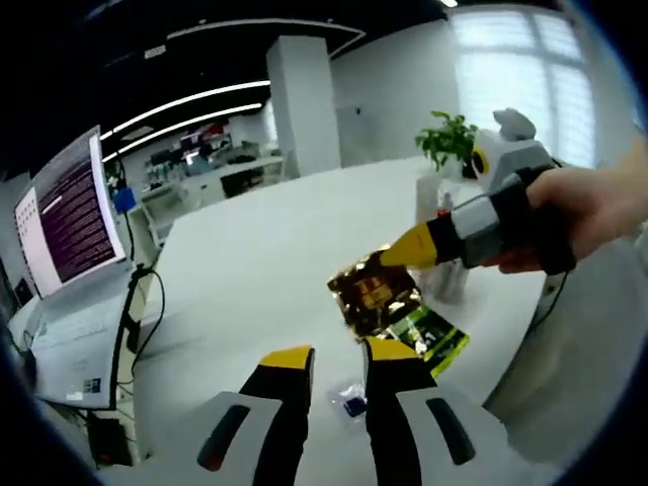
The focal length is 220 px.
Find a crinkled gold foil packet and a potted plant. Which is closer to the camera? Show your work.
Crinkled gold foil packet: at (375, 294), depth ~ 16.9 cm
Potted plant: at (447, 146), depth ~ 83.0 cm
Depths: 16.9 < 83.0
Closer: crinkled gold foil packet
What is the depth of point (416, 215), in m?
0.27
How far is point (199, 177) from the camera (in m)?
2.42
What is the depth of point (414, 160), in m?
1.43
